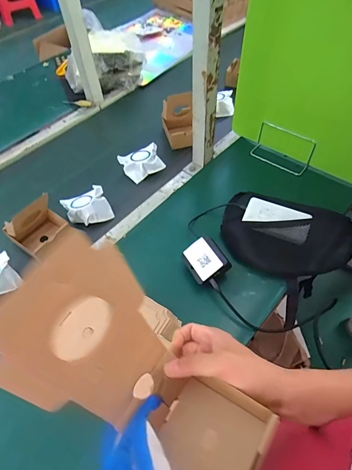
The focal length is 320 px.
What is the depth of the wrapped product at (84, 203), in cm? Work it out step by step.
Edge pixels: (67, 218), (107, 200)
Physical span ≈ 10.3 cm
Apparent span = √((107 - 67)² + (218 - 200)²) = 44 px
Distance = focal length × physical span / apparent span = 320 × 10.3 / 44 = 74.9 cm
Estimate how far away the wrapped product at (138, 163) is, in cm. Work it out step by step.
Edge pixels: (118, 162), (156, 145)
Physical span ≈ 11.1 cm
Apparent span = √((156 - 118)² + (162 - 145)²) = 42 px
Distance = focal length × physical span / apparent span = 320 × 11.1 / 42 = 84.6 cm
